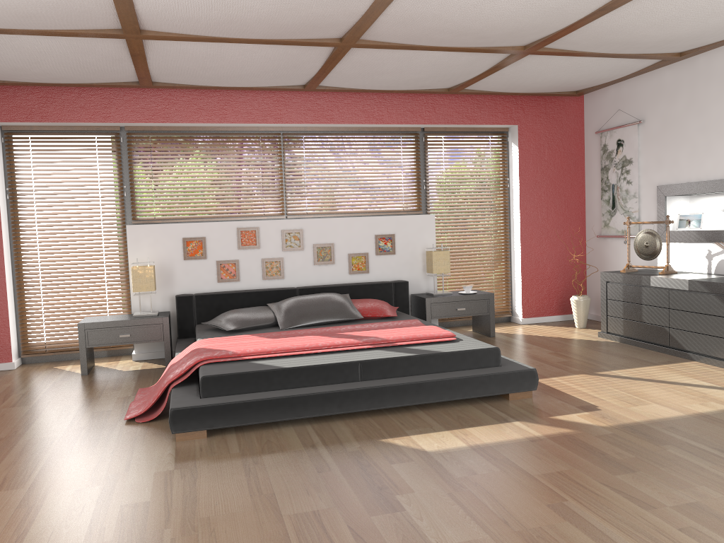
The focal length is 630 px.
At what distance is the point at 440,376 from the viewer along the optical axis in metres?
3.77

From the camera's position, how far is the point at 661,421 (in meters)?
3.36

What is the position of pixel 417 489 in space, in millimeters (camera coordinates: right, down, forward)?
(231, 909, 2614)

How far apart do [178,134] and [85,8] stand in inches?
94.7

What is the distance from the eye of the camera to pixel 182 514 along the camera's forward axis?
247 cm

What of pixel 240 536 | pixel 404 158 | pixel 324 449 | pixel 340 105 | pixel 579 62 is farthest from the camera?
pixel 404 158

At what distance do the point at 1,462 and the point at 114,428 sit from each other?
2.02ft

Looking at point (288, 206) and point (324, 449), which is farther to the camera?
point (288, 206)

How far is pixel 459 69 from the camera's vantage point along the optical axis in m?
5.08

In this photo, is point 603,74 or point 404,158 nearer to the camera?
point 603,74

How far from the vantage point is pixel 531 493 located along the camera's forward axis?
8.30 feet

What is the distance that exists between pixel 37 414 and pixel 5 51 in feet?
7.75

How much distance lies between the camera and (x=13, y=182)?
216 inches

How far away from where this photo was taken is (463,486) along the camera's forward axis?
2632 mm

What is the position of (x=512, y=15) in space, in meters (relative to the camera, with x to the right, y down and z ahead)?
(0.90, -1.53, 3.74)

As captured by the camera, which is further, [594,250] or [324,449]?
[594,250]

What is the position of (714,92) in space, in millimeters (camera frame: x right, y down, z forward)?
(2864, -1451, 5096)

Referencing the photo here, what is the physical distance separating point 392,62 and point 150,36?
1772 mm

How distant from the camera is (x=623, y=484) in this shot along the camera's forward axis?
2.58m

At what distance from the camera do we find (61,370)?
5.26 meters

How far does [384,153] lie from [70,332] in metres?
3.45

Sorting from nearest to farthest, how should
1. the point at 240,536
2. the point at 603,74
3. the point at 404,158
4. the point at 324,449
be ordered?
the point at 240,536 → the point at 324,449 → the point at 603,74 → the point at 404,158

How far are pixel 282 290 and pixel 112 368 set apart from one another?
158 cm
